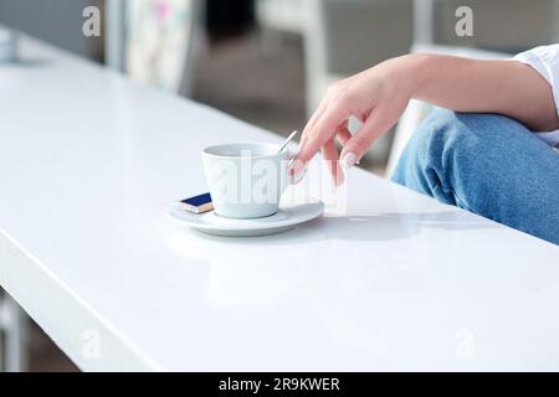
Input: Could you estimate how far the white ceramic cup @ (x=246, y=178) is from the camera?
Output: 160.8 centimeters
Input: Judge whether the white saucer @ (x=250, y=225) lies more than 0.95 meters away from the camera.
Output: yes
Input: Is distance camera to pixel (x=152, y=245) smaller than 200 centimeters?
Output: yes
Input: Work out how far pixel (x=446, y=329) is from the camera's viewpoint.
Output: 138.3 centimeters
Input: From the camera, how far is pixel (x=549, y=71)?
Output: 185.3 centimeters
